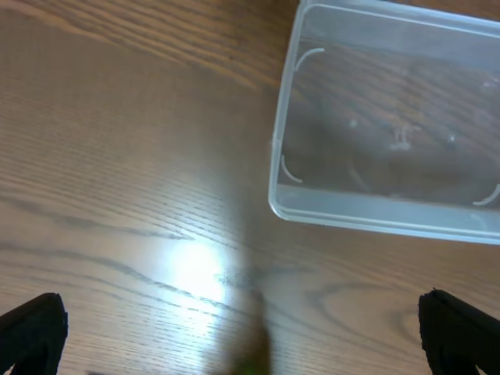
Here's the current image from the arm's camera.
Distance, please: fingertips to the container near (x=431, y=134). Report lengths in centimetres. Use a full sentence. Measured from the fingertips, the container is 37.7 centimetres away.
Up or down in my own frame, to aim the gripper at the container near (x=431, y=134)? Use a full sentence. To aim directly at the container near (x=431, y=134), the end effector must shift, in its own frame, down.
